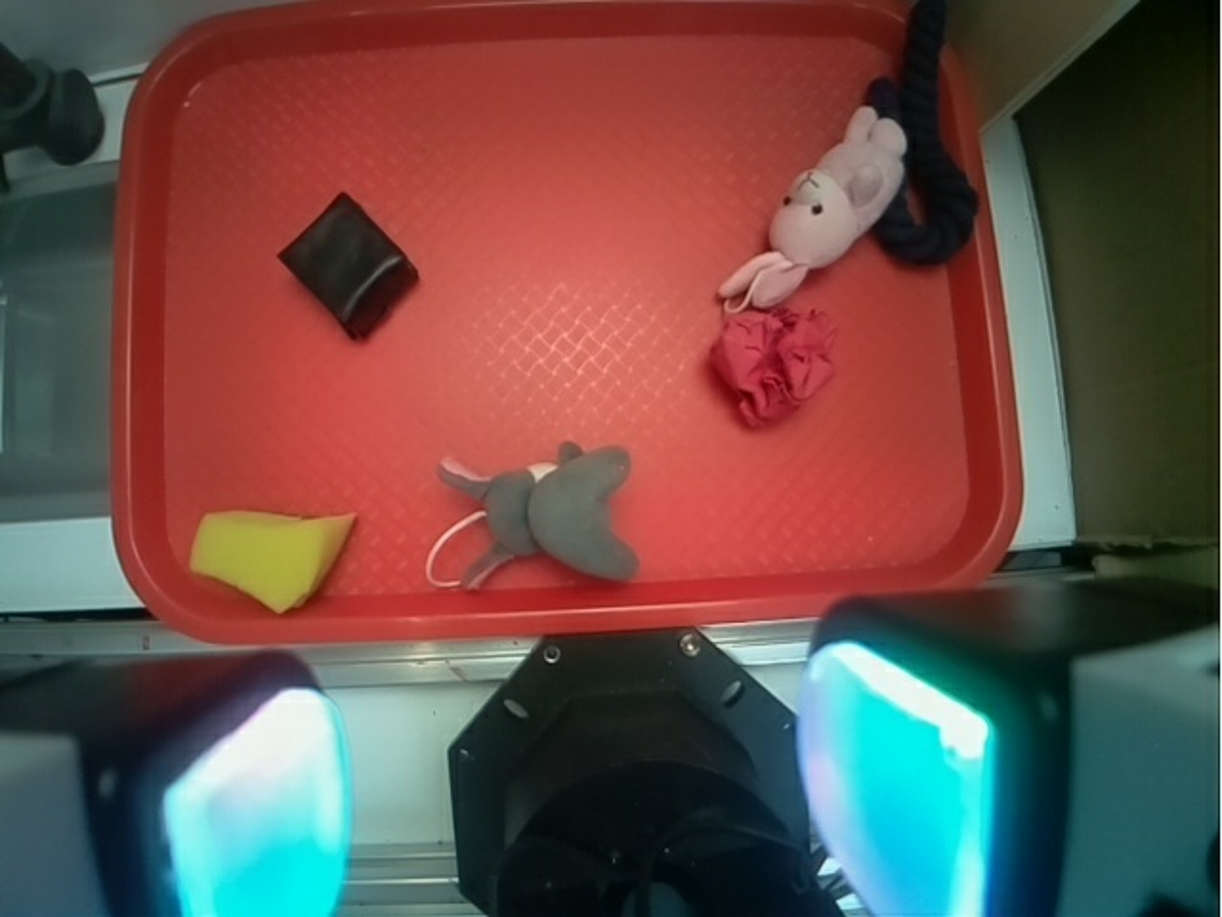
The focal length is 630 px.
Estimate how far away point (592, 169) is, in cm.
29.3
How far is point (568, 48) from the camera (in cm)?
29.6
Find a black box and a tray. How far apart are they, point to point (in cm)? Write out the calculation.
Black box: at (348, 262), depth ≈ 27.0 cm
Tray: at (573, 115), depth ≈ 29.4 cm
Offset across the image ≈ 12.5 cm
Depth offset = 29.4 - 27.0 = 2.4 cm
Straight-line distance = √(offset across the image² + depth offset²) = √(12.5² + 2.4²) = 12.7 cm
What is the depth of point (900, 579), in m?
0.274
